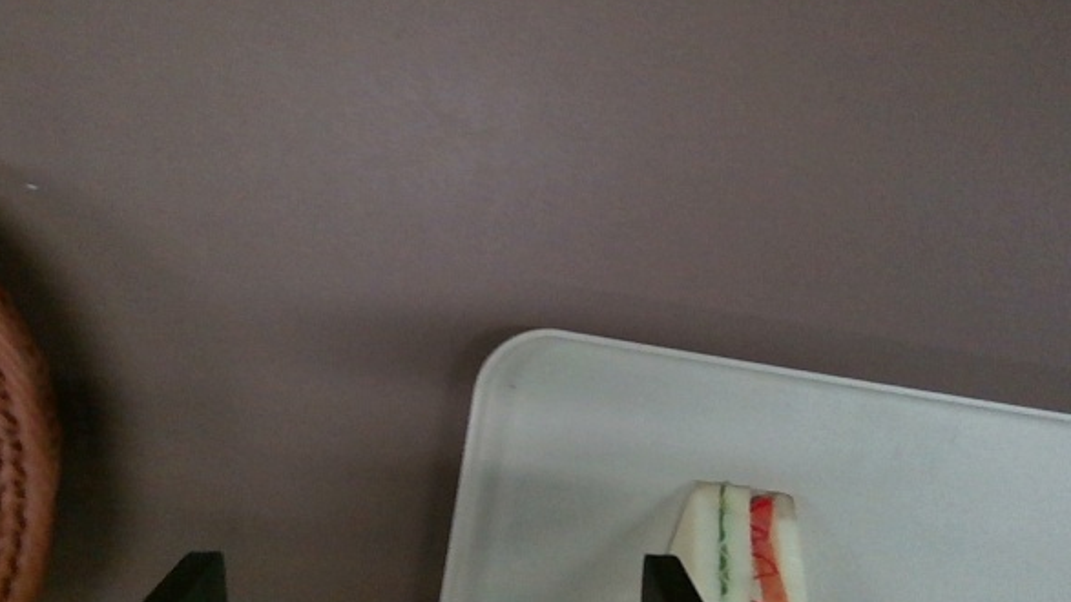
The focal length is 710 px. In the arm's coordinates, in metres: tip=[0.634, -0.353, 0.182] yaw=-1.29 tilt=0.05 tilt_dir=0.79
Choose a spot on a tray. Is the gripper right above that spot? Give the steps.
Tray: pixel (931, 495)
Going straight down, the gripper lands at: (473, 403)
Error right in the image ≈ 0.219 m
Error up in the image ≈ -0.048 m
Image right, in the arm's axes = (cos(yaw), sin(yaw)) = (cos(-1.29), sin(-1.29)) = (0.277, -0.961)
Image up, in the arm's axes = (-sin(yaw), cos(yaw)) = (0.961, 0.277)
Move = error right * image right + error up * image up = 0.219 * (0.277, -0.961) + (-0.048) * (0.961, 0.277) = (0.015, -0.224) m
Target = tip + move = (0.634, -0.353) + (0.015, -0.224) = (0.649, -0.577) m
Distance to move = sqrt(0.015^2 + (-0.224)^2) = 0.225 m
Lined up (within 0.02 m)? 0.225 >= 0.02, so no
